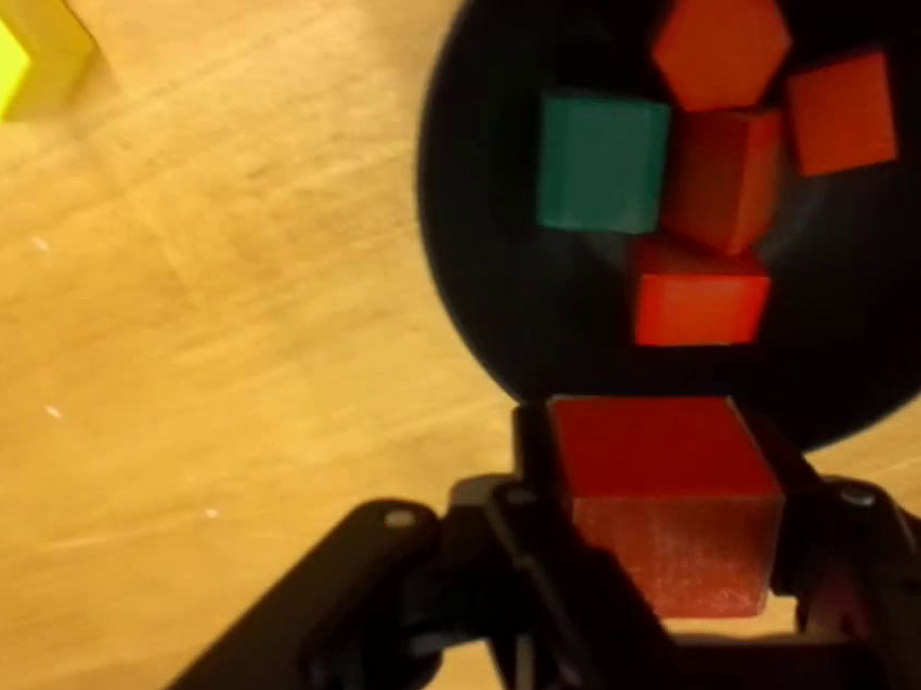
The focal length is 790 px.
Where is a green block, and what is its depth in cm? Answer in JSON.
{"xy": [604, 139], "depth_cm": 23.8}
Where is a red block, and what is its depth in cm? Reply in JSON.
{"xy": [671, 485], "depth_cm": 13.4}
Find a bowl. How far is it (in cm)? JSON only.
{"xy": [897, 245], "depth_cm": 25.8}
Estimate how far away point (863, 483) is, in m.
0.130
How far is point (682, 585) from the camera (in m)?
0.138
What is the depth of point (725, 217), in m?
0.244
